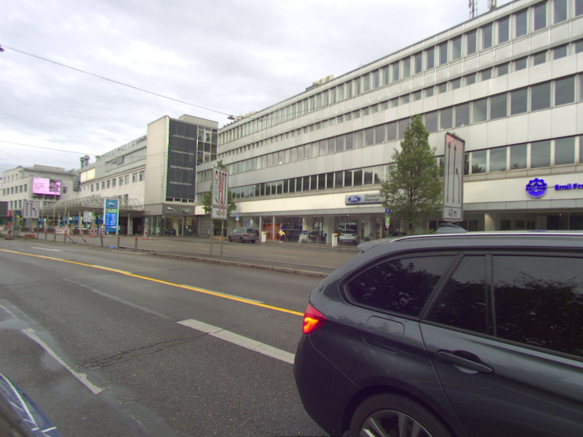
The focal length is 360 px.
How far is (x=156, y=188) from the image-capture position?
61144 millimetres

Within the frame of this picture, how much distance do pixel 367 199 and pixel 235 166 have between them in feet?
92.1

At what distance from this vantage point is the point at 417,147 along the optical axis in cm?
2476

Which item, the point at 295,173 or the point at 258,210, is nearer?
the point at 295,173

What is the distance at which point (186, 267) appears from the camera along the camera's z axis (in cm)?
1269

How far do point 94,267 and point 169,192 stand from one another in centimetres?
4949

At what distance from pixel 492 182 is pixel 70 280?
940 inches

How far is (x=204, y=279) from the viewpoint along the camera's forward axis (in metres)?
9.93

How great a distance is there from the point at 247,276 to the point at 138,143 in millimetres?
67736

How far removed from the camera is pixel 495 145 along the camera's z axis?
23488mm

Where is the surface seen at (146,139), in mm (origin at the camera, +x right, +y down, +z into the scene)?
(-26411, -14066, 67443)

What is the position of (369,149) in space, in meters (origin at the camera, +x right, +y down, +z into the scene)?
(7.02, -6.04, 32.23)

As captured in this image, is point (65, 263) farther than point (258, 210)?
No

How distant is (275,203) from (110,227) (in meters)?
30.1

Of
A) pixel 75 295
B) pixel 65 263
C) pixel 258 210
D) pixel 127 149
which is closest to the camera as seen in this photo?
pixel 75 295

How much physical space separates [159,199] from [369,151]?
131ft

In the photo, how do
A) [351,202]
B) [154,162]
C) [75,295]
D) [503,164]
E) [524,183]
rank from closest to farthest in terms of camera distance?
1. [75,295]
2. [524,183]
3. [503,164]
4. [351,202]
5. [154,162]

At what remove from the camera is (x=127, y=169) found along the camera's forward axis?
73378 mm

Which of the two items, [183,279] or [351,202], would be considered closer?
[183,279]

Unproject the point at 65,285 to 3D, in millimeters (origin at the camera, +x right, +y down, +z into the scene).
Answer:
(-5319, 1536, 8839)

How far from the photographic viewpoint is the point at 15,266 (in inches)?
511

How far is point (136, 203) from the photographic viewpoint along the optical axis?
6895cm

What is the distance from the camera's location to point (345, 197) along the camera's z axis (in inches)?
1349
